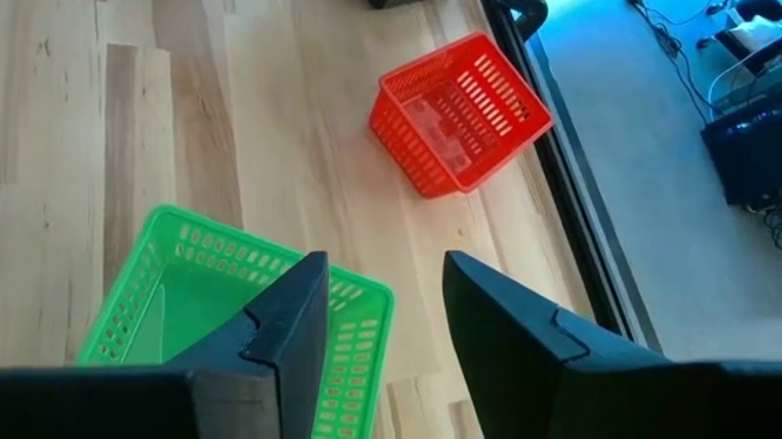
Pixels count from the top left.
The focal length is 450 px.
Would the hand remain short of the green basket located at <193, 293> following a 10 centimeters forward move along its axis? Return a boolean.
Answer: true
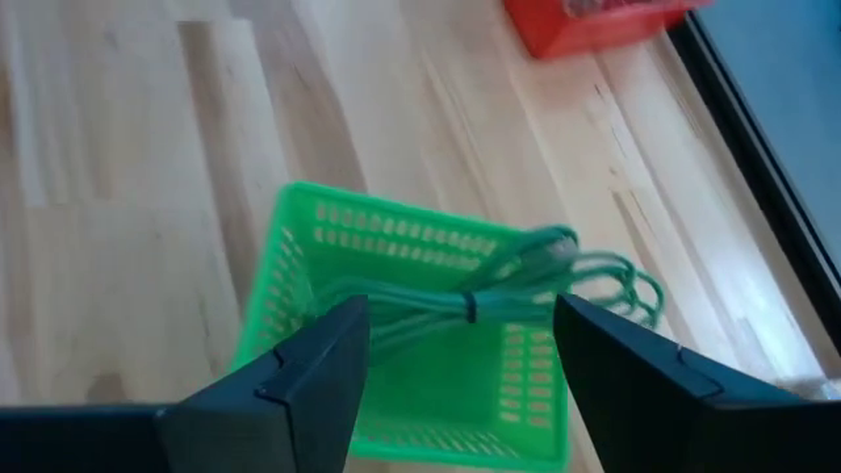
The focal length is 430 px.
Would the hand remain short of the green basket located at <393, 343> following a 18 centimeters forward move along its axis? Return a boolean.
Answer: false
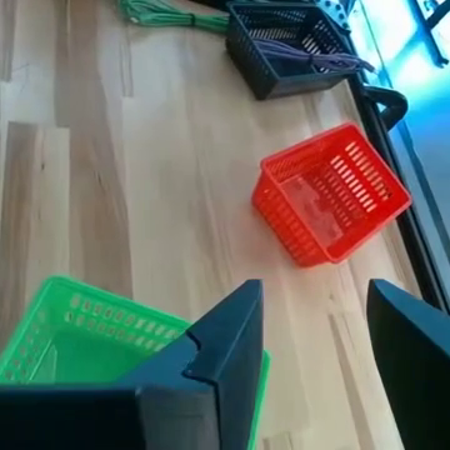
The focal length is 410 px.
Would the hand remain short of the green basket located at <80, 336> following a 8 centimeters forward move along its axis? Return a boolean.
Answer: true
